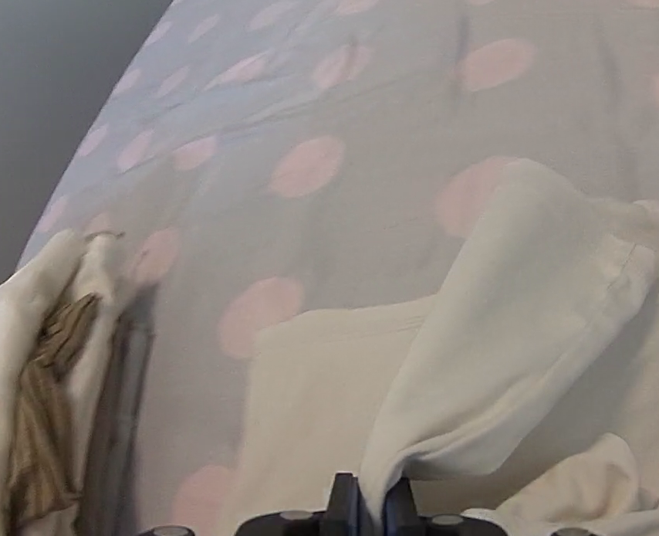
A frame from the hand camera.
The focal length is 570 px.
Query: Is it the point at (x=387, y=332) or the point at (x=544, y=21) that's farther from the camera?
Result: The point at (x=544, y=21).
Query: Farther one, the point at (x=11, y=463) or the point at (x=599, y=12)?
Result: The point at (x=599, y=12).
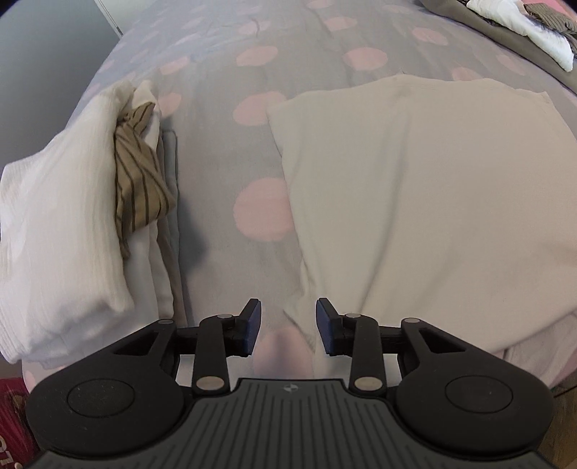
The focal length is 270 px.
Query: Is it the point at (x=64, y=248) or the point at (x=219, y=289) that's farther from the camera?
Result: The point at (x=219, y=289).
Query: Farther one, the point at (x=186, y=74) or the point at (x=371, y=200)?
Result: The point at (x=186, y=74).
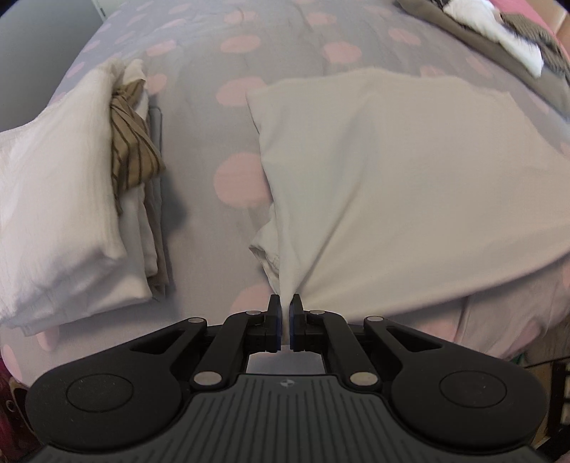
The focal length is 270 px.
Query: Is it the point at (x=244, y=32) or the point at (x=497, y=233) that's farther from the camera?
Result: The point at (x=244, y=32).
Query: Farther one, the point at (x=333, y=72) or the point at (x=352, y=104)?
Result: The point at (x=333, y=72).
